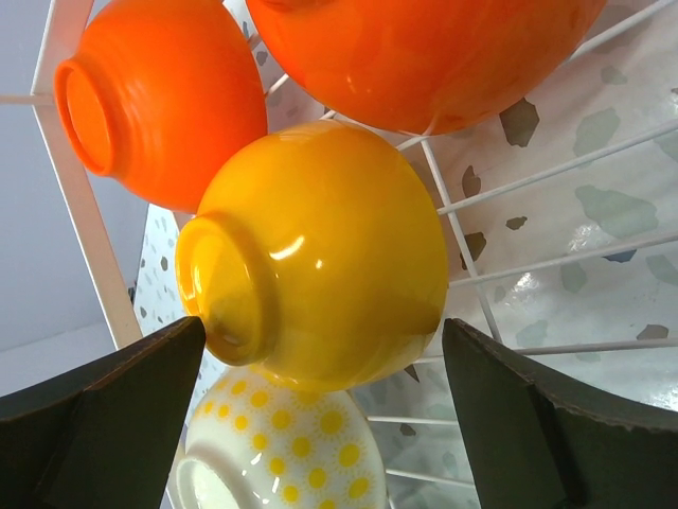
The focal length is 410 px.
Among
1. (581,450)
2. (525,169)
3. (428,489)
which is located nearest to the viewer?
(581,450)

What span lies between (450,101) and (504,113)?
65 millimetres

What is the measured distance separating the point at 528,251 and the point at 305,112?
0.467ft

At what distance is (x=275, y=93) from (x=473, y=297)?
0.540 feet

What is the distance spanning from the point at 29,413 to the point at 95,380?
20mm

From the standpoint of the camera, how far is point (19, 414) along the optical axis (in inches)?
2.62

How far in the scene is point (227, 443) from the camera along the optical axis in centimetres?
17.8

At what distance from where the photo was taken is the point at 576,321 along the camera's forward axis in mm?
161

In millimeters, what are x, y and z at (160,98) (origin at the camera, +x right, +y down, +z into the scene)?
(-73, -63, 161)

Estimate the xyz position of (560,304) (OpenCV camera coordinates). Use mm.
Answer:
(86, 19, 164)

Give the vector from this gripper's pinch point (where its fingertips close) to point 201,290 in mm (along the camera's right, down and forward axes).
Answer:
(-39, -14, -14)

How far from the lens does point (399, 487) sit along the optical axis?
0.839ft

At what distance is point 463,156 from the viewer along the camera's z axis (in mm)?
177

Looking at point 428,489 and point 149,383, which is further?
point 428,489

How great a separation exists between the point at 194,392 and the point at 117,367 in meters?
0.388

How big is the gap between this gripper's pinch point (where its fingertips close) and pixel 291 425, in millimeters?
57

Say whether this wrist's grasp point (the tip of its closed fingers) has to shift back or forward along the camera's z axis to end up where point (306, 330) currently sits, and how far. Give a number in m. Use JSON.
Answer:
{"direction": "back", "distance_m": 0.030}

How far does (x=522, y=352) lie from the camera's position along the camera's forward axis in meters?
0.179

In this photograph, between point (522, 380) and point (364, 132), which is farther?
point (364, 132)

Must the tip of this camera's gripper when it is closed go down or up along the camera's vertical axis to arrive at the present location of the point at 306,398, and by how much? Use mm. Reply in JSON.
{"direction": "down", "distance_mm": 38}

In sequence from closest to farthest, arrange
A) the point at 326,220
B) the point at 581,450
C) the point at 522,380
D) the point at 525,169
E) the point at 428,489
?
the point at 581,450 → the point at 522,380 → the point at 326,220 → the point at 525,169 → the point at 428,489

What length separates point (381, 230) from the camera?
0.119 meters

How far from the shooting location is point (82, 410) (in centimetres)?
7.8

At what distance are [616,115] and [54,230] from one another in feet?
1.557

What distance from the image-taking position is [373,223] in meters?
0.118

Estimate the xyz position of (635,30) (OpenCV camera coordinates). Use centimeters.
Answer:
(9.1, -7.2, 12.9)

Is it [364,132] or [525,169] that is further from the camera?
[525,169]
